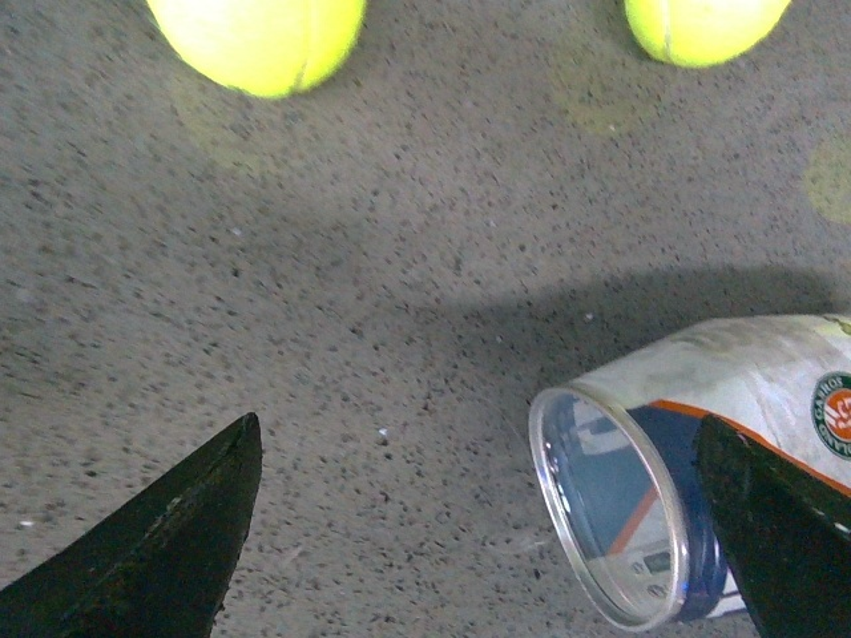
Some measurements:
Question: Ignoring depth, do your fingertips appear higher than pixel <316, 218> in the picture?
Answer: no

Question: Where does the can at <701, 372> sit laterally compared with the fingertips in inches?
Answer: right 3.3 in

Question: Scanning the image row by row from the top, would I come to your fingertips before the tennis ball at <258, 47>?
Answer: no

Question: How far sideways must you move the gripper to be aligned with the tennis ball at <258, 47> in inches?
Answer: left 2.3 in

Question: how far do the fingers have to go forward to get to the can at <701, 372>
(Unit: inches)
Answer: 2.6 in

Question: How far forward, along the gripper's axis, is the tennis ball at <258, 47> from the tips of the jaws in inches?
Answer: 4.0 in

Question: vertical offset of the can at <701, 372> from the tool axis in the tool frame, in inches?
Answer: down 1.3 in

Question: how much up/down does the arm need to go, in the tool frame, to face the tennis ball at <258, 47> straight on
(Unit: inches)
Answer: up 2.5 in

